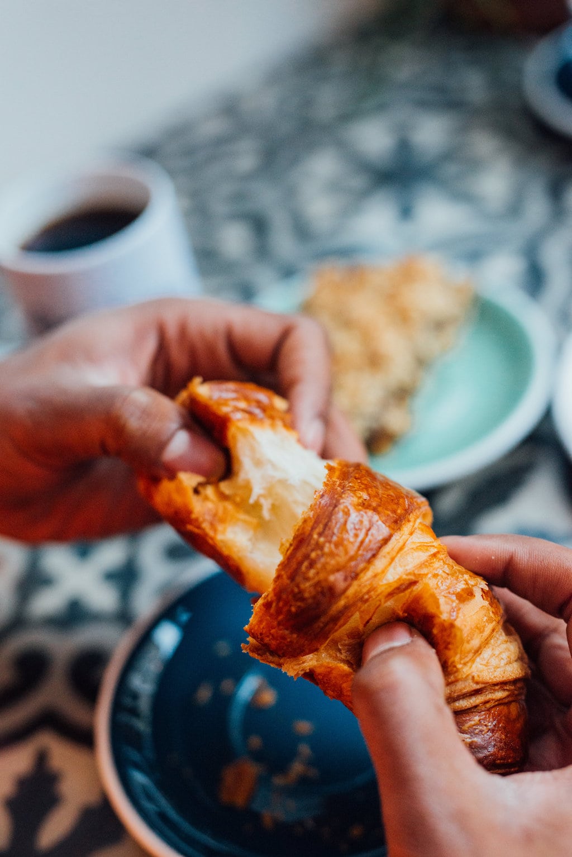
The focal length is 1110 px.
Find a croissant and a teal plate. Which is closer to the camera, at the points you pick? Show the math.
Croissant: pixel (342, 567), depth ≈ 32.3 cm
Teal plate: pixel (467, 389), depth ≈ 51.9 cm
Comparison: 32.3 < 51.9
Closer to the camera: croissant
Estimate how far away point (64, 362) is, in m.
0.44
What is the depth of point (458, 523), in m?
0.47
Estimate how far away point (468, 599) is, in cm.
33.7
